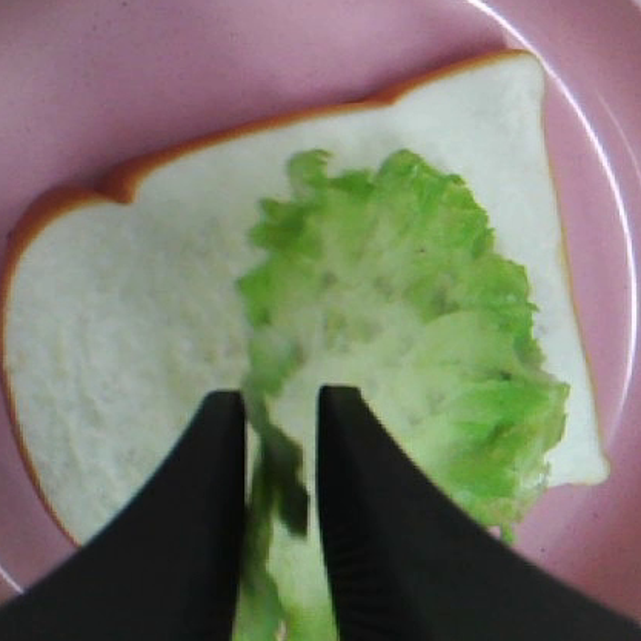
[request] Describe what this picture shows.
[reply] A gripper with two black fingers is over a slice of white bread with a piece of green lettuce on it, on a pink plate.
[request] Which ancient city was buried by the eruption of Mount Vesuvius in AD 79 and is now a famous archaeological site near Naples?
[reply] The city was Pompeii.
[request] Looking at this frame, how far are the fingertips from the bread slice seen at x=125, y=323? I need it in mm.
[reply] 46 mm
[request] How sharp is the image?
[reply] Somewhat soft and slightly blurry
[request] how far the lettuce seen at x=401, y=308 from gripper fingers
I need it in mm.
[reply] 52 mm
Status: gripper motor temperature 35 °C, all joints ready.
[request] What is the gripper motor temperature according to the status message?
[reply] 35 °C
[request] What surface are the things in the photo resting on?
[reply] They are resting on a pink plate.
